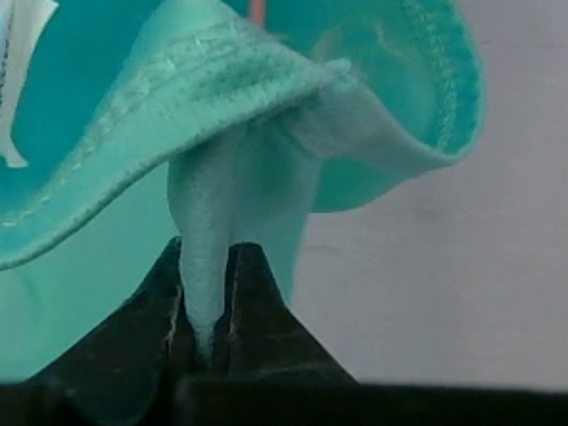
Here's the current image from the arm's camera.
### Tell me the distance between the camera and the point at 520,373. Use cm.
41 cm

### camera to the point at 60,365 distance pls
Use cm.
9 cm

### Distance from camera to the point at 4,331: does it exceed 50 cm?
No

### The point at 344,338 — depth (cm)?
39 cm

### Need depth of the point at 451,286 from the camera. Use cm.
40 cm

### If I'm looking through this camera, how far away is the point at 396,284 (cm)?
40 cm

